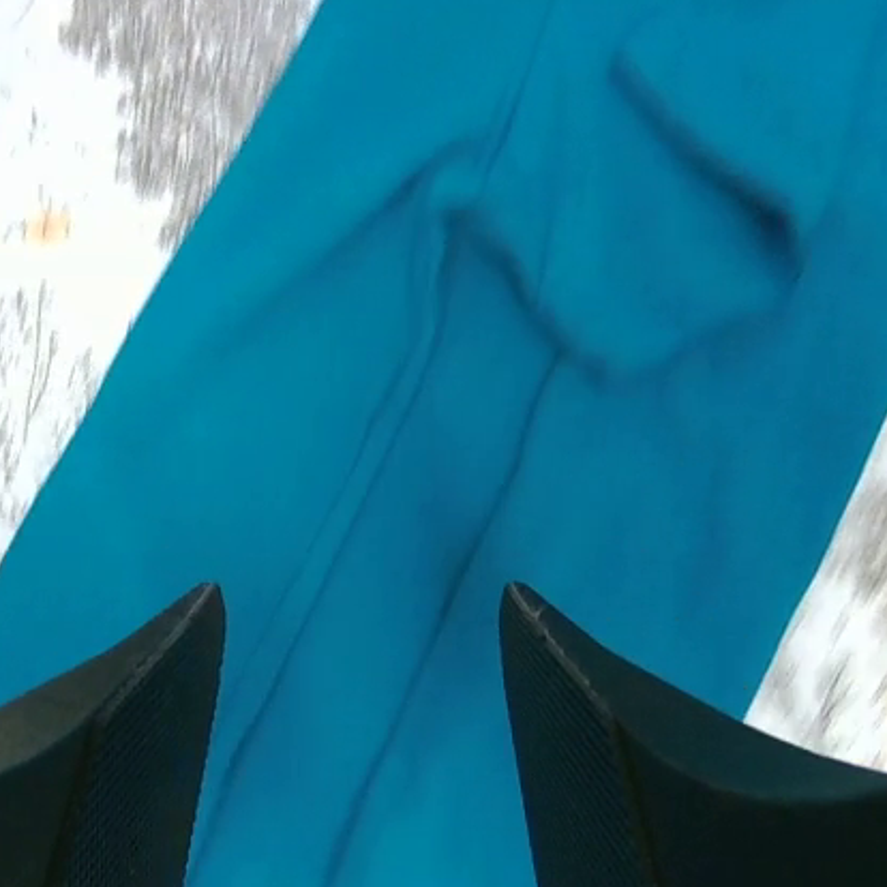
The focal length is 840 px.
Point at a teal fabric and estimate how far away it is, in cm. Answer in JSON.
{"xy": [553, 286], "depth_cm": 26.5}
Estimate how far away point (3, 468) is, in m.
0.283
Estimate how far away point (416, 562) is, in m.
0.270
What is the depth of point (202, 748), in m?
0.127
